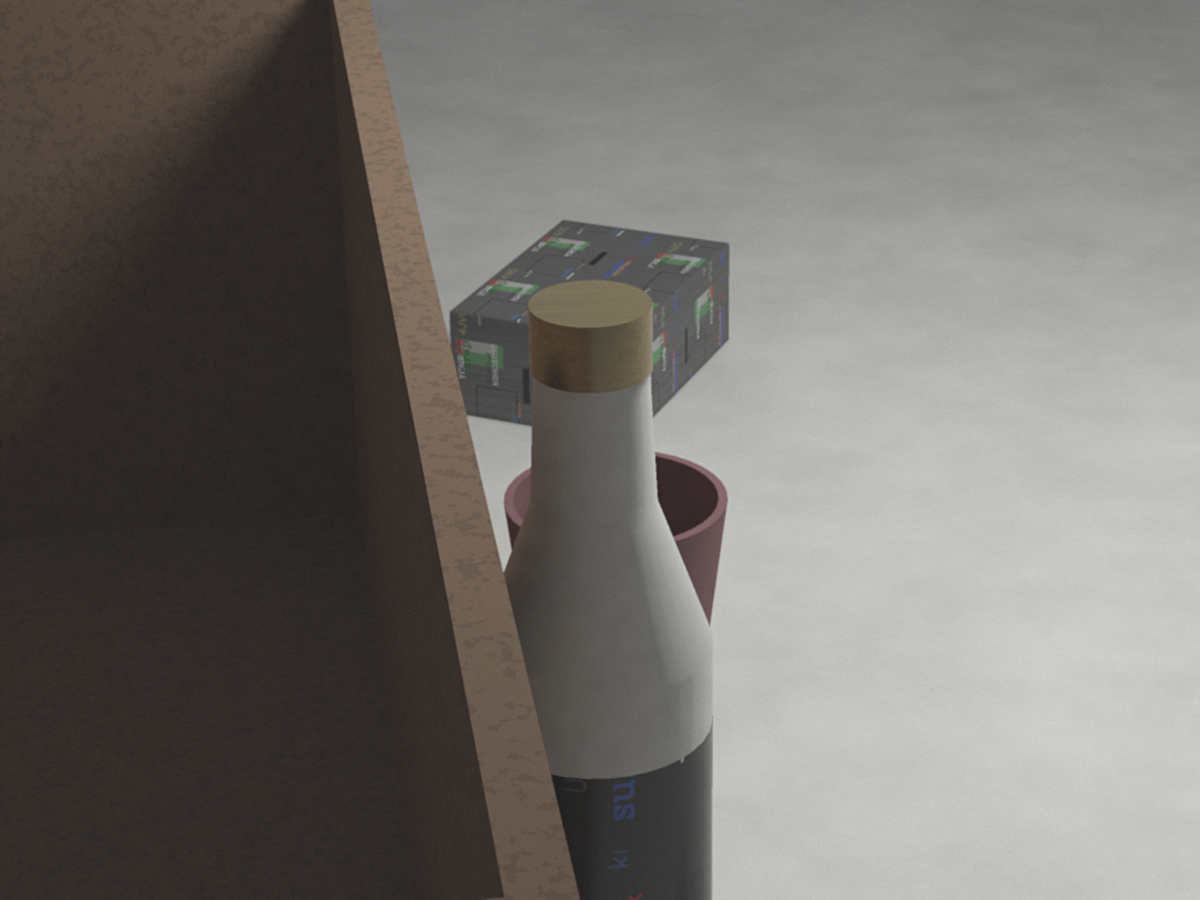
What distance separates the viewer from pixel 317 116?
38.48 inches

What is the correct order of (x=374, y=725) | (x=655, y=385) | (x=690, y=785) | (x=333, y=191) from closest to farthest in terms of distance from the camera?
1. (x=690, y=785)
2. (x=374, y=725)
3. (x=333, y=191)
4. (x=655, y=385)

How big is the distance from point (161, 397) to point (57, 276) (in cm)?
6.2

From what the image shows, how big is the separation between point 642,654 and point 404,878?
0.20 metres

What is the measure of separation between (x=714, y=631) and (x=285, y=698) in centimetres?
15.8

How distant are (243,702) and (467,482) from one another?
1.182 feet

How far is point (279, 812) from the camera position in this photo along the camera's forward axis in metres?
0.86

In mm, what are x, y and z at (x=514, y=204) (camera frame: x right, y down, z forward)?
(-44, -126, 1369)

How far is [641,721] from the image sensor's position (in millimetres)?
662

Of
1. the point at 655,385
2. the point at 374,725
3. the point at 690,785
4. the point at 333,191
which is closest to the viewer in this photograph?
the point at 690,785

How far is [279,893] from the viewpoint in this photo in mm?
817

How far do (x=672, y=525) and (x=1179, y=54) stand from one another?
31.68 inches

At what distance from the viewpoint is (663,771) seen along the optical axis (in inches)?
26.42

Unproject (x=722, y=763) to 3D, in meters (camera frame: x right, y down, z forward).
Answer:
(0.041, 0.104, 0.885)

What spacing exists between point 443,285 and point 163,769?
1.430ft

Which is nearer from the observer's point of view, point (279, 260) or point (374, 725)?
point (374, 725)

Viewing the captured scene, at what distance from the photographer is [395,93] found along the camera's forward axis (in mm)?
1538

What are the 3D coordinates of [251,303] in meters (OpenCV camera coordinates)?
(-0.131, -0.055, 1.005)

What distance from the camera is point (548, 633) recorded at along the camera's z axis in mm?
657

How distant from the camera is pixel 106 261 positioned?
0.99 metres

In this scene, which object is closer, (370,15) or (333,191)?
(370,15)

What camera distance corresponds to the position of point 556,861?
45.0 cm

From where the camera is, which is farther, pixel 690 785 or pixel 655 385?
pixel 655 385
